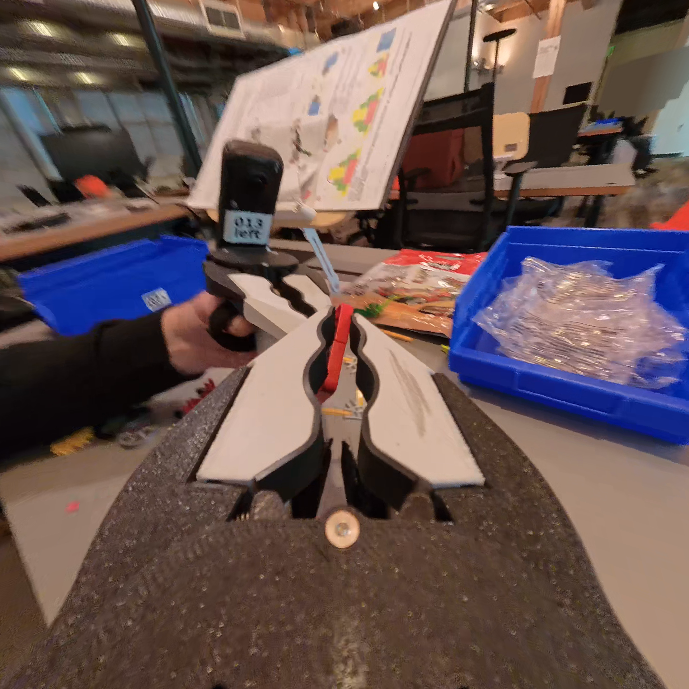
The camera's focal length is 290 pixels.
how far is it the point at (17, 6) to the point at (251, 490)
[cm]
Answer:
597.2 cm
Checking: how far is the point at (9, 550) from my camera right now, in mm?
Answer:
337 mm
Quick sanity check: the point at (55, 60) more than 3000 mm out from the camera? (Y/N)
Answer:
Y
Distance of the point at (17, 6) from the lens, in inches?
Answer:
123.7 in
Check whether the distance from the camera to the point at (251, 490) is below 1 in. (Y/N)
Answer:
N
